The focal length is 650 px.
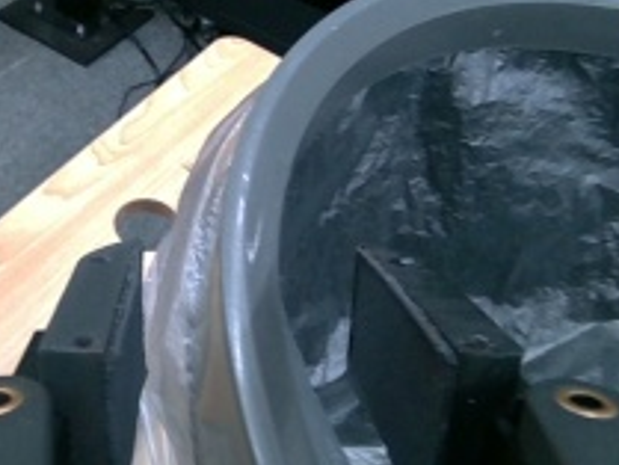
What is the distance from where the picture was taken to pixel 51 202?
45.6 cm

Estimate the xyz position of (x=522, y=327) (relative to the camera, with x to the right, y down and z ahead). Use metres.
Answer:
(0.077, 0.035, 0.253)

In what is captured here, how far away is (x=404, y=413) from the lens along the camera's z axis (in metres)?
0.09

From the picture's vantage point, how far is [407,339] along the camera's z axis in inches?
3.49

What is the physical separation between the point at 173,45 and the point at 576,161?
1549 millimetres

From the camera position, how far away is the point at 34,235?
433 mm

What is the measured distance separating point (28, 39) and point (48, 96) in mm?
217

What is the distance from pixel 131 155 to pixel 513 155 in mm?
350

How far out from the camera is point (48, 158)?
1309 millimetres

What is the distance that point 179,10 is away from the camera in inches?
67.07

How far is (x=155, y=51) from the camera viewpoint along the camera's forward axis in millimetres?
1622

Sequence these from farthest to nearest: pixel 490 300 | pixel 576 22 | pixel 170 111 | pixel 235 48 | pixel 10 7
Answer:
pixel 10 7 → pixel 235 48 → pixel 170 111 → pixel 490 300 → pixel 576 22

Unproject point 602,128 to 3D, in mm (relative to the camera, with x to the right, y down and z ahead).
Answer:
(95, -34, 235)

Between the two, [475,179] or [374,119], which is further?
[475,179]

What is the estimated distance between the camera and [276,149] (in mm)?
129

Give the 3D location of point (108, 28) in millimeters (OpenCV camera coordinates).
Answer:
(-514, -524, 1600)

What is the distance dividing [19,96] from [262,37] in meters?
0.61

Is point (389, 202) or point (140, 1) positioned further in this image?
point (140, 1)

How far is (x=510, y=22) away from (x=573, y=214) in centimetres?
7.5

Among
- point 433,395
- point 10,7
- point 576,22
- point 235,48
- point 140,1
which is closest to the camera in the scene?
point 433,395

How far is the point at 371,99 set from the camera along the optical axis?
0.625ft

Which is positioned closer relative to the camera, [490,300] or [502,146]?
[502,146]

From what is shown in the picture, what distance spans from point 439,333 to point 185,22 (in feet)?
5.67
